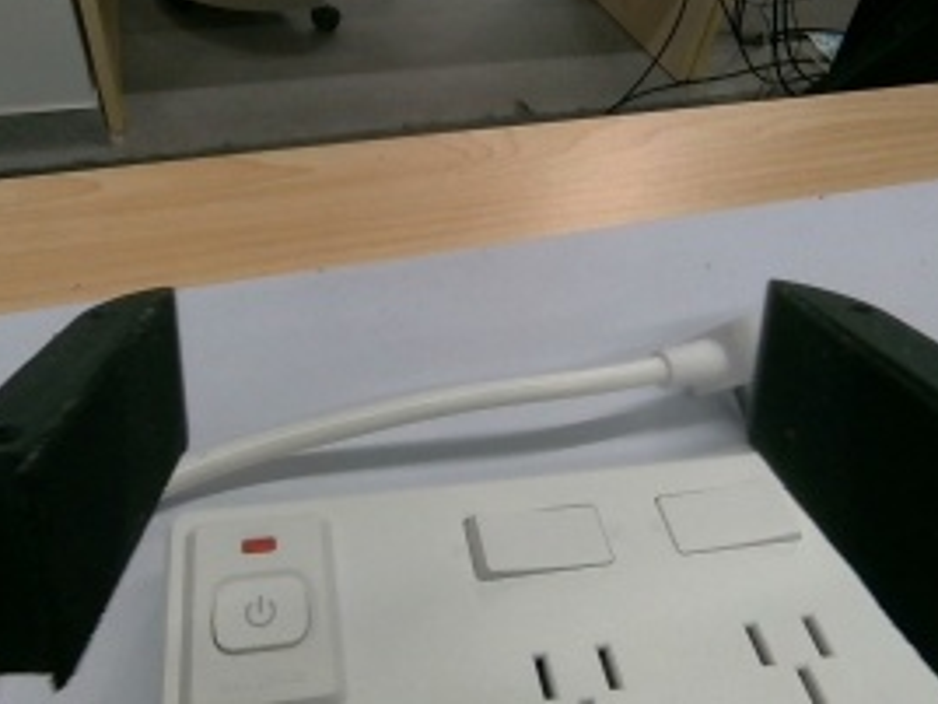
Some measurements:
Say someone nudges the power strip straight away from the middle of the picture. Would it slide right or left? right
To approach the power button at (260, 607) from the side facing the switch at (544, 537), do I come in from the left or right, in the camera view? right
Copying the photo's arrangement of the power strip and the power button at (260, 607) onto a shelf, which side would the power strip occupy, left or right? right
